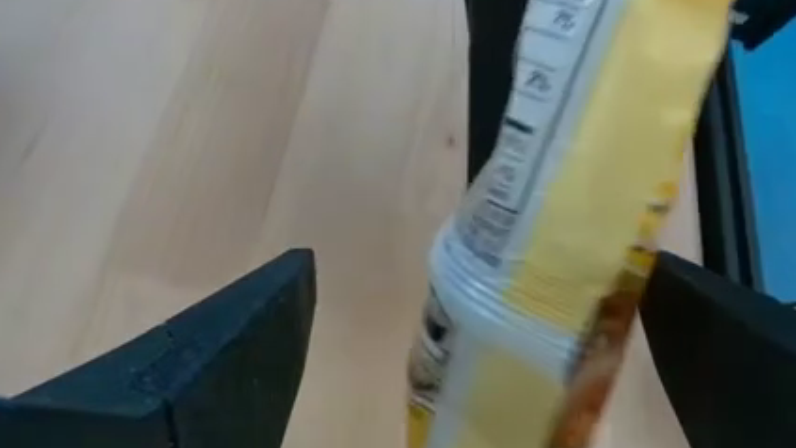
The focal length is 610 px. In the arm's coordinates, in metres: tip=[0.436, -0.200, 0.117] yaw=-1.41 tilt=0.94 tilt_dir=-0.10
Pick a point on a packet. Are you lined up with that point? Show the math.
Packet: at (544, 245)
Where the gripper would land if it went straight down: (473, 272)
Gap right in the picture ≈ -0.001 m
Gap up in the picture ≈ -0.007 m (measured in the arm's xy plane; from this camera angle, the point appears above the landing spot)
Picture right, in the arm's axes = (cos(yaw), sin(yaw)) = (cos(-1.41), sin(-1.41)) = (0.160, -0.987)
Picture up, in the arm's axes = (-sin(yaw), cos(yaw)) = (0.987, 0.160)
Move = gap right × picture right + gap up × picture up = -0.001 × (0.160, -0.987) + (-0.007) × (0.987, 0.160) = (-0.007, 0.000) m
New position = tip + move = (0.436, -0.200) + (-0.007, 0.000) = (0.429, -0.200) m
Distance to move = √((-0.007)² + 0.000²) = 0.007 m
Lined up (within 0.02 m)? 0.007 < 0.02, so yes
